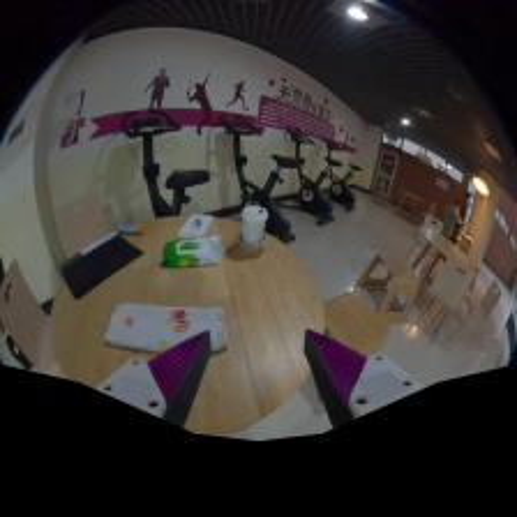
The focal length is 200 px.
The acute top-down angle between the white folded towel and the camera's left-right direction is 9 degrees.
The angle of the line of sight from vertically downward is 55 degrees.
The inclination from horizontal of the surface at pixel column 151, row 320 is 1 degree.
